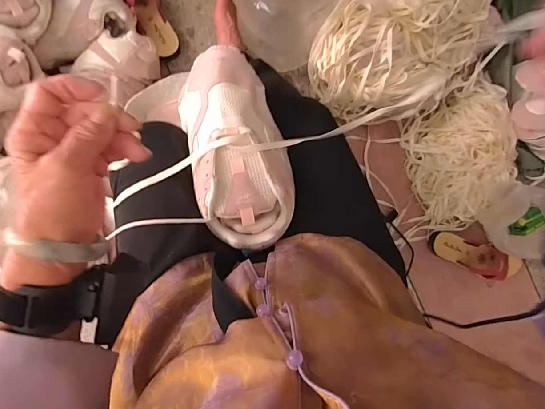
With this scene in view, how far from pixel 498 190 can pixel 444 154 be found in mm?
150

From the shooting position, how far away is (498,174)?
0.81 m

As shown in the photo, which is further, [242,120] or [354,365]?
[242,120]

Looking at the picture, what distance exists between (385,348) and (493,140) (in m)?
0.74

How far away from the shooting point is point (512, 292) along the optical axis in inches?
33.95

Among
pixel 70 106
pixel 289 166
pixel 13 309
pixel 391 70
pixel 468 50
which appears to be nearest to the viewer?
pixel 13 309

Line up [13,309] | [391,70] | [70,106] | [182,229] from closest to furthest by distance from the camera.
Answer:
[13,309] → [70,106] → [182,229] → [391,70]

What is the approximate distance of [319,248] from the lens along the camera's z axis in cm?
41.0

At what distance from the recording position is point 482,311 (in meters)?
0.91

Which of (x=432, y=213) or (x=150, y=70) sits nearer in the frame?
(x=150, y=70)

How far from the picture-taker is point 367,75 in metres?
0.71

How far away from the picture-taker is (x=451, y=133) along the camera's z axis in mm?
810

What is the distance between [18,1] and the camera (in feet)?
1.99

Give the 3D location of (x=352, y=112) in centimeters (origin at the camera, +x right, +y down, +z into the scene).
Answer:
(18.6, -21.5, 81.7)

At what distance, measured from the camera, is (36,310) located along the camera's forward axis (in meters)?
0.24

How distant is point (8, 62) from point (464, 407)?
77.8cm

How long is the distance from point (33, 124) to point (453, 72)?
873 millimetres

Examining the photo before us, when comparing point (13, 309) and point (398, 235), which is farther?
point (398, 235)

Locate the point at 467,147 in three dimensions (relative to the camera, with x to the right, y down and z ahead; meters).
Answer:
(0.450, -0.131, 0.809)

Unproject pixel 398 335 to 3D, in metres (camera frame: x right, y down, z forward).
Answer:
(0.095, 0.099, 0.266)

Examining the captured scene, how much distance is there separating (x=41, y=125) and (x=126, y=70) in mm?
538

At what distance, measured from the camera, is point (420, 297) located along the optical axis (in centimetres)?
88.3

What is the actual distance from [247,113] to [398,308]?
295 millimetres
